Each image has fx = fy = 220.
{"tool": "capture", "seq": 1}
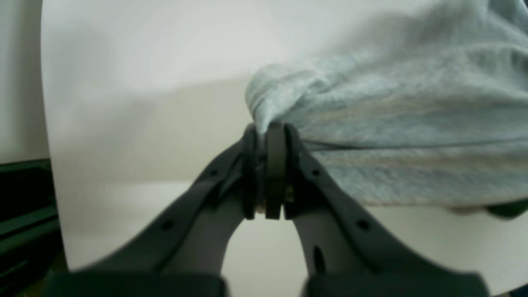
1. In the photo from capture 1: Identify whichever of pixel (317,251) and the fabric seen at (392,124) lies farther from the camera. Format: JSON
{"value": "fabric seen at (392,124)"}
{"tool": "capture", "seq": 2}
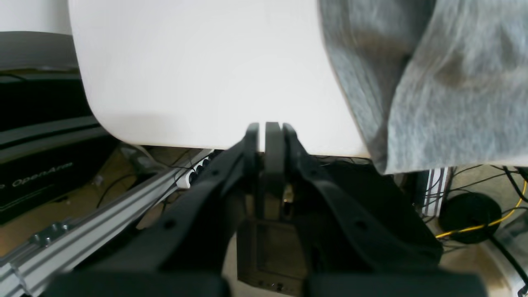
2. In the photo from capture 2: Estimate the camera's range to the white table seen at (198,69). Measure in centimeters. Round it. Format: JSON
{"value_cm": 20}
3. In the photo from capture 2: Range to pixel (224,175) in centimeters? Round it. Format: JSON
{"value_cm": 8}
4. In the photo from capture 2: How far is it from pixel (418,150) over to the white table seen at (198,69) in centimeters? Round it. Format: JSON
{"value_cm": 19}
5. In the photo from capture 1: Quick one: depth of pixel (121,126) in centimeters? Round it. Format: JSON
{"value_cm": 21}
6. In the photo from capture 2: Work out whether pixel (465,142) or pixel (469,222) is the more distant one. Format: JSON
{"value": "pixel (469,222)"}
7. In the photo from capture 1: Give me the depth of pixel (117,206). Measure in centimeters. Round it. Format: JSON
{"value_cm": 22}
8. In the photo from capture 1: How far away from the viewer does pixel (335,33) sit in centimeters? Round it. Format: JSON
{"value_cm": 18}
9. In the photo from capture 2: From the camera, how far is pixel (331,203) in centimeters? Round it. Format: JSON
{"value_cm": 7}
